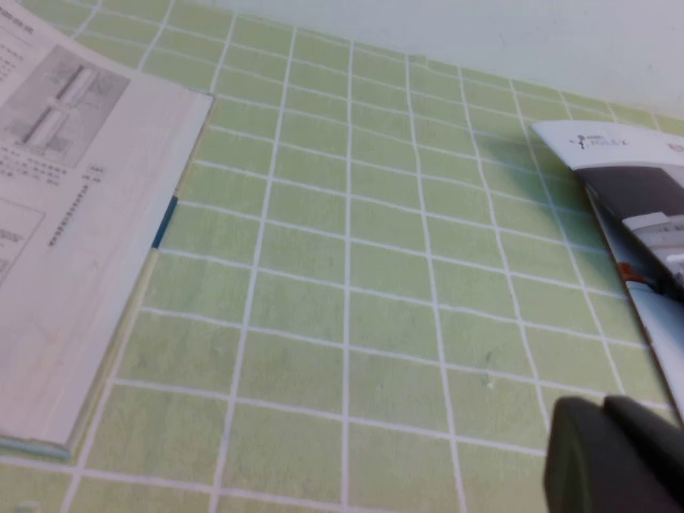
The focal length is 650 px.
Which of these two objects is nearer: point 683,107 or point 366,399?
point 366,399

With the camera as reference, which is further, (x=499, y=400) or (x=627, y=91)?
(x=627, y=91)

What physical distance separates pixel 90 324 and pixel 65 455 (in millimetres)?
68

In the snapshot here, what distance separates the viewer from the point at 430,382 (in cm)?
35.7

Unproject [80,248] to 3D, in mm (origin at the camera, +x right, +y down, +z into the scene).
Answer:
(-138, -12, 347)

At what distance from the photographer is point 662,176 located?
528mm

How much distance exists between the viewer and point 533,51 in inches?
25.59

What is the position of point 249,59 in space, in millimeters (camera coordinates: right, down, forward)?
(-76, -178, 548)

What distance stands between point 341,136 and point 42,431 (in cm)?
31.4

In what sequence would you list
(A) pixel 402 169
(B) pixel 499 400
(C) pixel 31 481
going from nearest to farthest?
(C) pixel 31 481, (B) pixel 499 400, (A) pixel 402 169

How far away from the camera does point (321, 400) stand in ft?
1.077

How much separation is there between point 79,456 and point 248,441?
72mm

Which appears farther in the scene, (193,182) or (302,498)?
(193,182)

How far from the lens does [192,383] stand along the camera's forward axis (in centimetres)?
31.2

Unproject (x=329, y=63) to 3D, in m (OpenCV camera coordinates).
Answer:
(-0.009, -0.185, 0.581)

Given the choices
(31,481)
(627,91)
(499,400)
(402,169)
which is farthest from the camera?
(627,91)

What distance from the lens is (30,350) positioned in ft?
0.976

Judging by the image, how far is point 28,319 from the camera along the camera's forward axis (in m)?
0.307

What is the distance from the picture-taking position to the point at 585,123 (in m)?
0.567

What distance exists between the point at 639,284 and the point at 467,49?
0.307 m

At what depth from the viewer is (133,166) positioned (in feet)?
1.333

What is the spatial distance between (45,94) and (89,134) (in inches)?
1.57

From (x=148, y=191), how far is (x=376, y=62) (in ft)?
0.985
